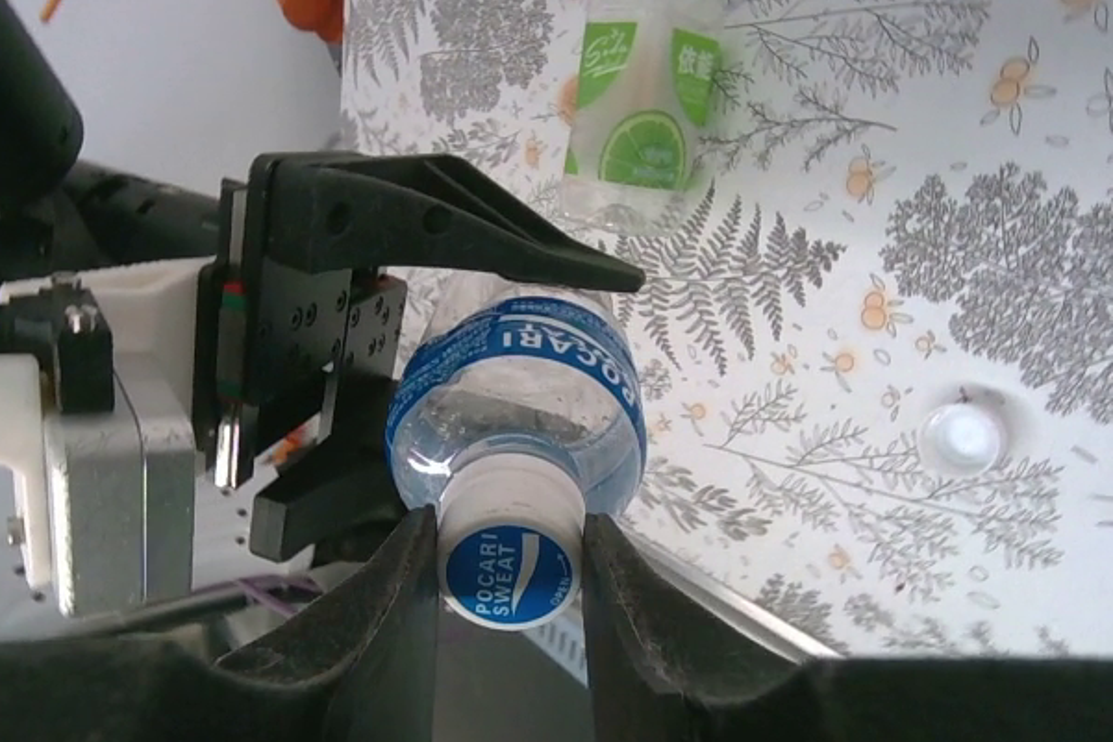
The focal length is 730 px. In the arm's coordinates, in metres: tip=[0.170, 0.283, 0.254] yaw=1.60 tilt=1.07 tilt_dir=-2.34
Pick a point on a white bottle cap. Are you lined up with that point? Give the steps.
White bottle cap: pixel (510, 507)
Spot straight below the gripper: (981, 410)
Gap right in the picture: about 0.011 m, ignoring height (the point only appears left of the landing spot because of the viewpoint)
Gap up in the picture: about 0.009 m, ignoring height (the point only appears below the landing spot because of the viewpoint)
Picture right, in the arm's axes = (cos(yaw), sin(yaw)) = (cos(1.60), sin(1.60)) = (-0.029, 1.000)
Picture up, in the arm's axes = (-sin(yaw), cos(yaw)) = (-1.000, -0.029)
Move = gap right * picture right + gap up * picture up = 0.011 * (-0.029, 1.000) + 0.009 * (-1.000, -0.029) = (-0.009, 0.011) m
New position = tip + move = (0.170, 0.283) + (-0.009, 0.011) = (0.161, 0.294) m
Distance to move = sqrt((-0.009)^2 + 0.011^2) = 0.014 m
Lined up (within 0.02 m)? 0.014 < 0.02, so yes
